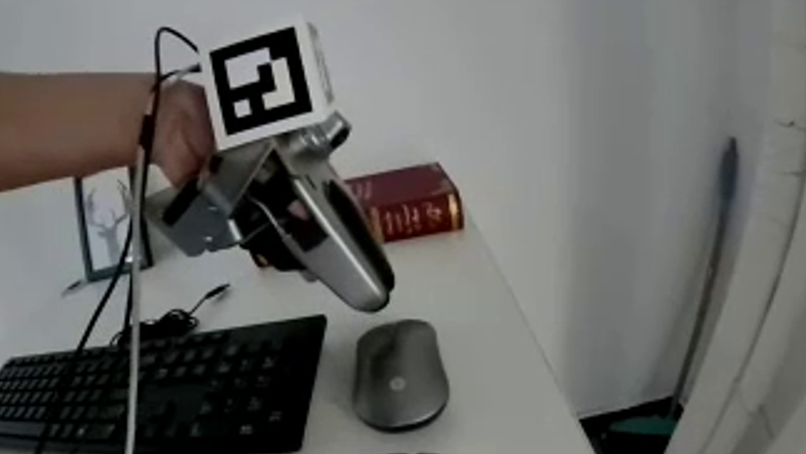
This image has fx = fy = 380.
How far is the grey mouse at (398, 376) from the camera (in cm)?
25.6
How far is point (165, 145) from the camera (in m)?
0.208
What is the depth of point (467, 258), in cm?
40.0
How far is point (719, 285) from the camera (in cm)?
69.3
